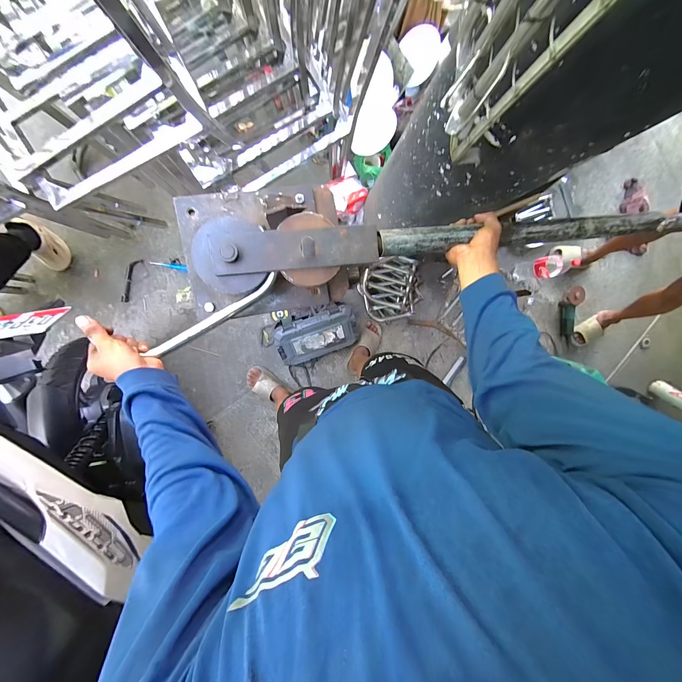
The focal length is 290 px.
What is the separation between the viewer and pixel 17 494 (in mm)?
596

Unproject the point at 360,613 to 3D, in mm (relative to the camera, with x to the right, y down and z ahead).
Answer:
(12, 161, 170)

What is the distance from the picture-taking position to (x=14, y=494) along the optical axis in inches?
23.36

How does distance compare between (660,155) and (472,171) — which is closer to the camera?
(472,171)

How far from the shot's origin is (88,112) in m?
0.73

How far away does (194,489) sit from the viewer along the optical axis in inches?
15.24

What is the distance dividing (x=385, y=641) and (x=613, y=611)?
0.11 m

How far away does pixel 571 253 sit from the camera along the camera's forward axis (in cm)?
150.0

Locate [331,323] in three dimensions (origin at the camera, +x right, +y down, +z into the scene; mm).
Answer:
(-41, -76, 1288)

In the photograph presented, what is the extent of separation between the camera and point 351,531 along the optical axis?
8.60 inches

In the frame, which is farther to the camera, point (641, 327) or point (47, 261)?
point (641, 327)

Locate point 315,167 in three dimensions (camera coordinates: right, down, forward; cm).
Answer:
(-12.3, -82.4, 136.9)

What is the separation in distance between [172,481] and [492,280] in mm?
562

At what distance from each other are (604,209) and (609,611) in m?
2.20

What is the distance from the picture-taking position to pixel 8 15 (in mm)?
699

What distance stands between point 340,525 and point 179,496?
0.875ft

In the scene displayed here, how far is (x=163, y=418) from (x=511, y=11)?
72.9 cm

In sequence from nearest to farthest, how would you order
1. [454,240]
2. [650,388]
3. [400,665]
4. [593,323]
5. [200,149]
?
1. [400,665]
2. [454,240]
3. [200,149]
4. [593,323]
5. [650,388]

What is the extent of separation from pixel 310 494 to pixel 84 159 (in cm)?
171.5

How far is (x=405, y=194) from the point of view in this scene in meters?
0.94

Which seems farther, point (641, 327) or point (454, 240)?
point (641, 327)

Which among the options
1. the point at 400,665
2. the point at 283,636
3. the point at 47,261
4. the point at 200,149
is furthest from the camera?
the point at 47,261

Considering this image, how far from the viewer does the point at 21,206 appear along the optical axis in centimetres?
84.4
